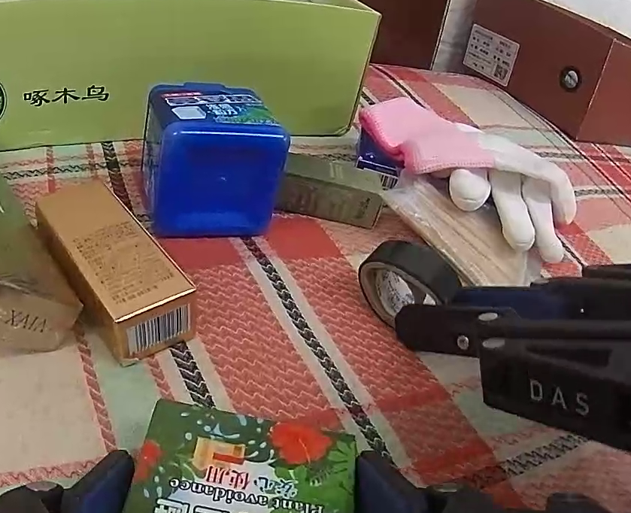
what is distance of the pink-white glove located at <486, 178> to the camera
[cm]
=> 30.4
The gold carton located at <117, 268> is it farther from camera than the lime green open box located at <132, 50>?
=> no
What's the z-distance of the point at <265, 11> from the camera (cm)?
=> 28.5
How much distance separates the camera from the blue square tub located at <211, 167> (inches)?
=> 9.0
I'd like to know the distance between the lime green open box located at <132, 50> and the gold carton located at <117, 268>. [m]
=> 0.144
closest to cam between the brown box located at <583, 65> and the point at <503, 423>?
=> point at <503, 423>
